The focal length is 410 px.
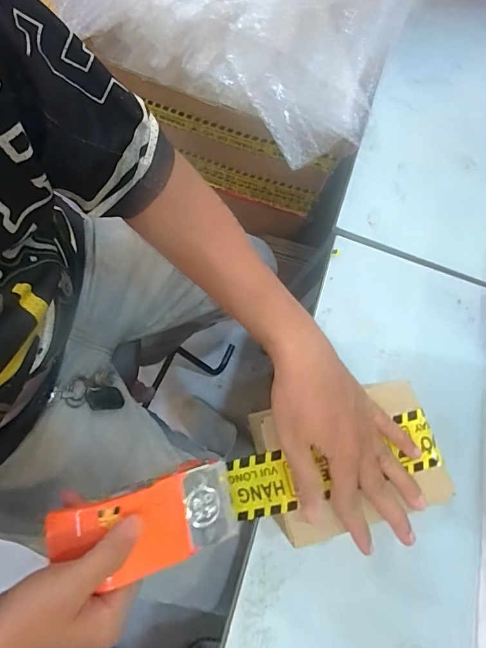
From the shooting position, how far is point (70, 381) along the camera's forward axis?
48.3 centimetres

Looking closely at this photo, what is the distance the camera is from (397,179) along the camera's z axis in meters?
0.59

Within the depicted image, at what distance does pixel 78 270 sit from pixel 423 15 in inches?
29.60

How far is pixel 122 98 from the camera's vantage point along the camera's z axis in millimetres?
288

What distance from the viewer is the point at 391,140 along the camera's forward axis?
0.60m

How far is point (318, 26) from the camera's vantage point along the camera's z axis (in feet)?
1.80

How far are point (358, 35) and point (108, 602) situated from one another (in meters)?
0.75

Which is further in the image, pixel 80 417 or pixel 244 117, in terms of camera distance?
pixel 244 117

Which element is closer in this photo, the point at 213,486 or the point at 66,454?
the point at 213,486

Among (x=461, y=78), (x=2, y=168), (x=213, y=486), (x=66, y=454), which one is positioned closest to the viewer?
(x=2, y=168)

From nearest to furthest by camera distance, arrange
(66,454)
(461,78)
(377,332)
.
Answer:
(66,454) → (377,332) → (461,78)

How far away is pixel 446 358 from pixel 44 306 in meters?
0.47

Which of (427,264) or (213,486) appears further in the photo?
(427,264)

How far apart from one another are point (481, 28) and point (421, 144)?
0.32 metres

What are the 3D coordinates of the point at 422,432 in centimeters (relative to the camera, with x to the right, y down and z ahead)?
(16.3, 8.9, 43.1)

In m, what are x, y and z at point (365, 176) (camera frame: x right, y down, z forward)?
(0.179, -0.222, 0.578)

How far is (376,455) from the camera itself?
40.1 centimetres

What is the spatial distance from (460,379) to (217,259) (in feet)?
1.19

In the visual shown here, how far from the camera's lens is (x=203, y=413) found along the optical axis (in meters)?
1.22

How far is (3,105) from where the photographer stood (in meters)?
0.21

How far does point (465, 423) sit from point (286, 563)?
0.831ft

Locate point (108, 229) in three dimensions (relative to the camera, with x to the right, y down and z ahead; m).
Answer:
(-0.189, -0.135, 0.535)

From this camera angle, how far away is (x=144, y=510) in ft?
1.17
